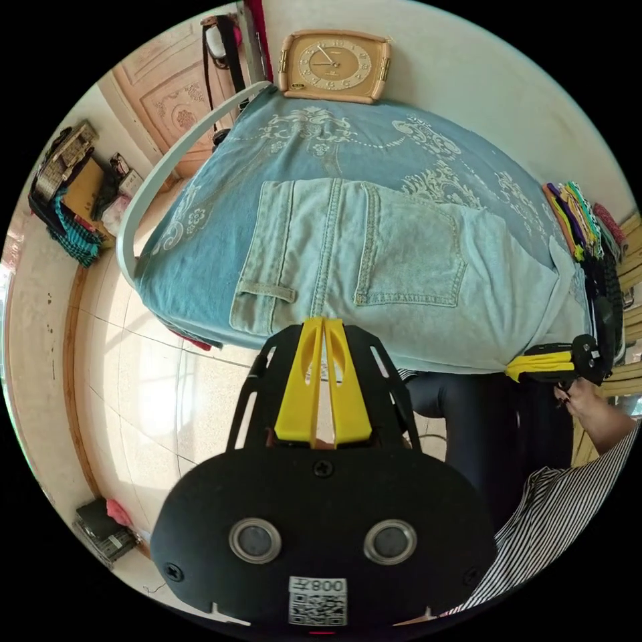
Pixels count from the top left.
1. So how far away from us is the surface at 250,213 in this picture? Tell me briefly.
Estimated at 34.3 cm.
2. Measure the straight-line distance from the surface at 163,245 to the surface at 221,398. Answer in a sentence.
It's about 92.0 cm.
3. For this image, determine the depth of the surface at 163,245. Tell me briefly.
32.2 cm.
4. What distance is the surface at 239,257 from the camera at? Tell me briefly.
Depth: 32.5 cm.
